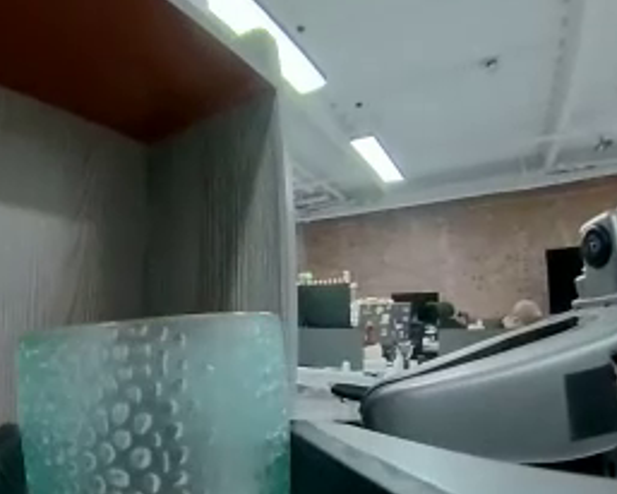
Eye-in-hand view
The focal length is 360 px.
What is the depth value of the spot at pixel (x=58, y=245)? Answer: 20.3cm
Calculate the distance from the cup near (x=157, y=492) to the spot at pixel (x=409, y=353). Answer: 249.4cm
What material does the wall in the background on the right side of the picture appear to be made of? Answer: The wall in the background appears to be made of brick.
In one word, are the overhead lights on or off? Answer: On
From where this photo was taken, how far away is the spot at pixel (x=409, y=353)? Answer: 239.2cm
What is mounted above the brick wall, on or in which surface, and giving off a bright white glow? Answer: Bright rectangular lights are on the ceiling.
In this photo, does the cup near (x=157, y=492) lie less than 10cm from the point the shot was taken from? Answer: Yes
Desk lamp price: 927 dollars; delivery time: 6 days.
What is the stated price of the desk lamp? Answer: The stated price of the desk lamp is 927 dollars.
